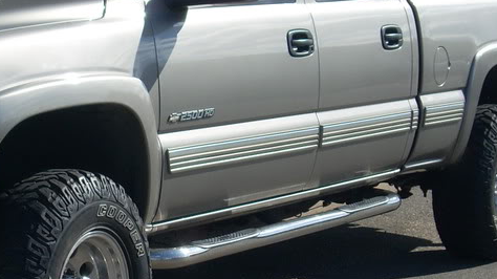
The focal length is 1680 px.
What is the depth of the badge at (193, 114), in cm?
618.1
